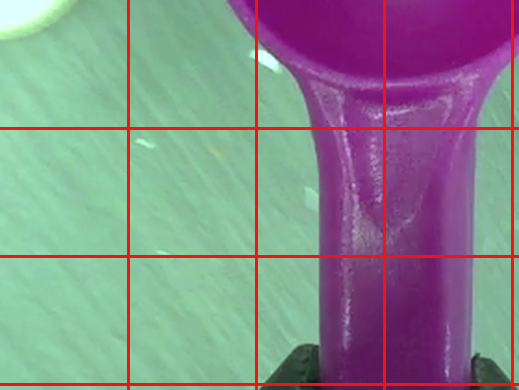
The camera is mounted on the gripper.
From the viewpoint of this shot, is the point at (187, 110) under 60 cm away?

yes

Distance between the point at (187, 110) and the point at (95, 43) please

around 4.5 cm

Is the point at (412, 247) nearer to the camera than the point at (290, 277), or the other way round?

the point at (412, 247)

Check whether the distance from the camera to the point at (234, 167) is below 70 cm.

yes

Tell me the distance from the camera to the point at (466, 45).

around 10.9 cm

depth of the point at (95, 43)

around 35.2 cm

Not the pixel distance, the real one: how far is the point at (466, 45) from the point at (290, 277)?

around 28.2 cm

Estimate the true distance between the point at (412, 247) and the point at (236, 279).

around 27.4 cm

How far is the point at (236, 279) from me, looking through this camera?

around 38.1 cm

